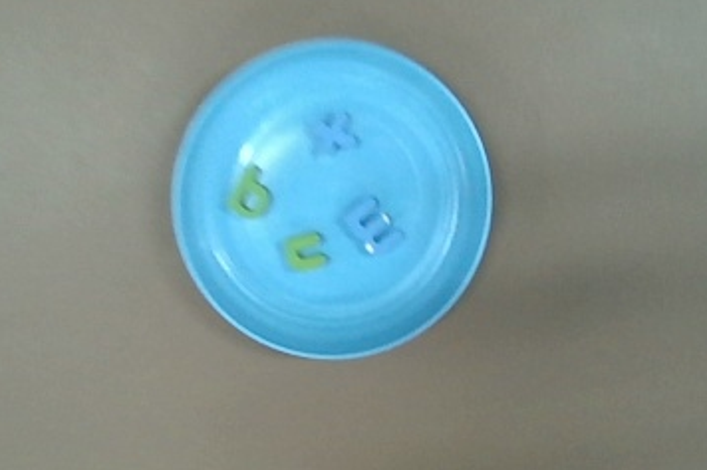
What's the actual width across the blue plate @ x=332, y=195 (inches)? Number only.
7.9

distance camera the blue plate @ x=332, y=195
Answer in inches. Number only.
19.8

